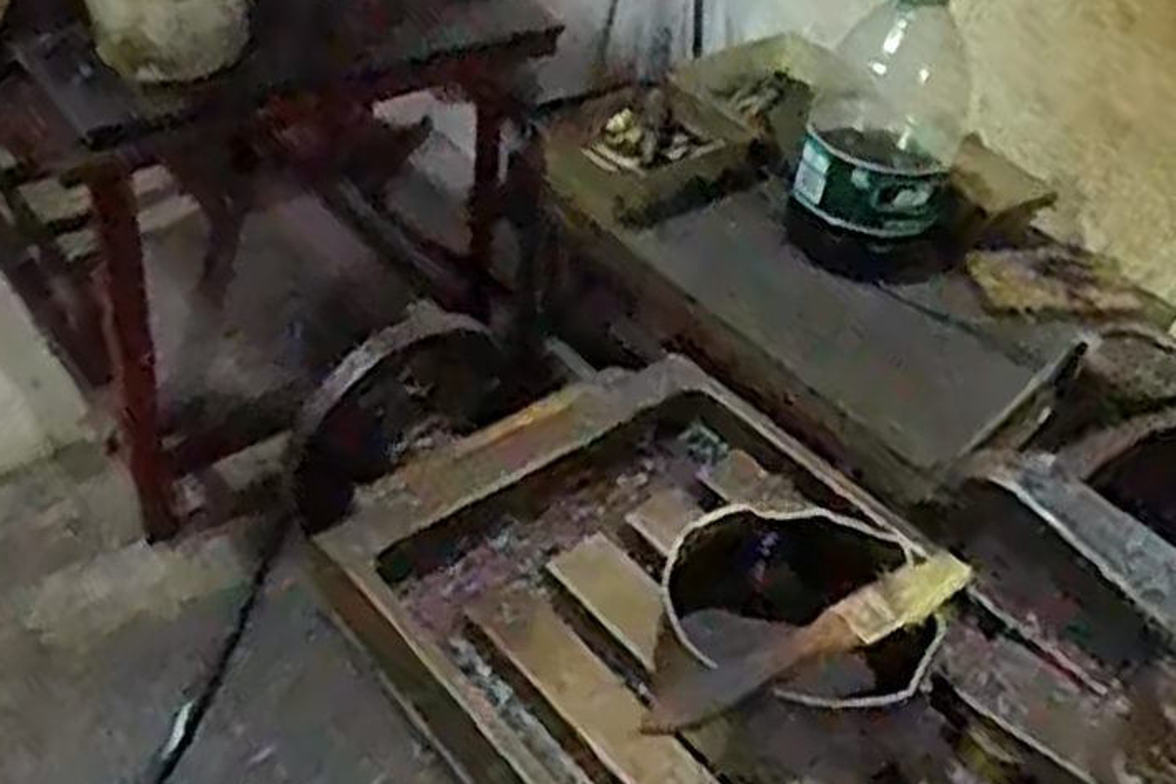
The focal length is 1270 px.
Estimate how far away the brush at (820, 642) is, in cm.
48.1
